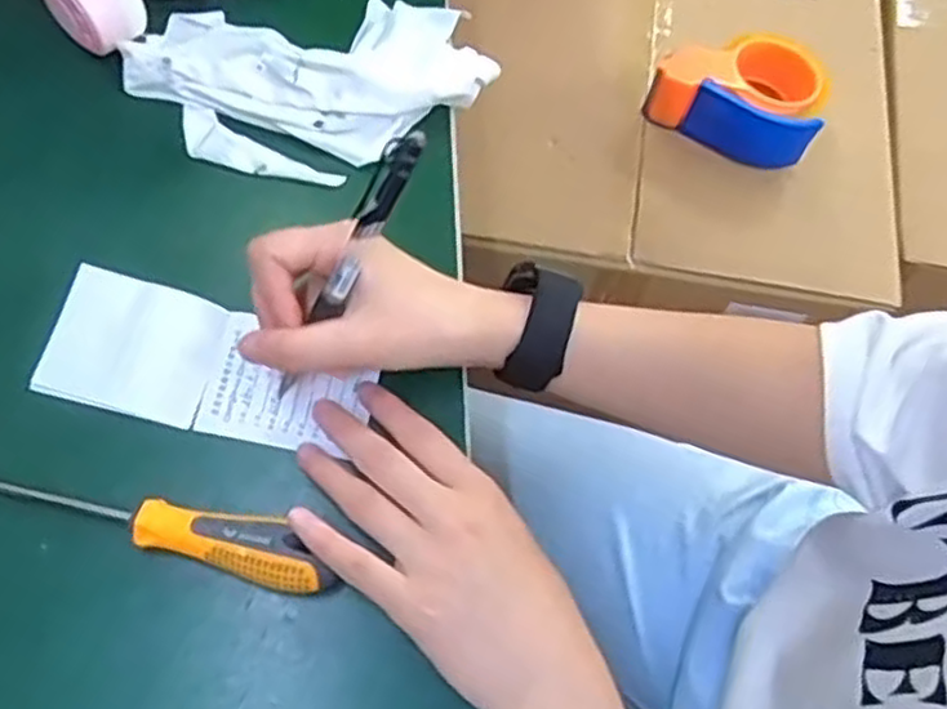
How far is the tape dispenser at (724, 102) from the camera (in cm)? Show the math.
Endpoints: (644, 102), (824, 101)
Physical size: about 15.9 cm
Size in the image = sqrt((824 - 644)^2 + (102 - 101)^2) = 180 px
Focal length: about 870 px
Depth = focal length * physical size / size in the image = 870 * 15.9 / 180 = 76.8 cm
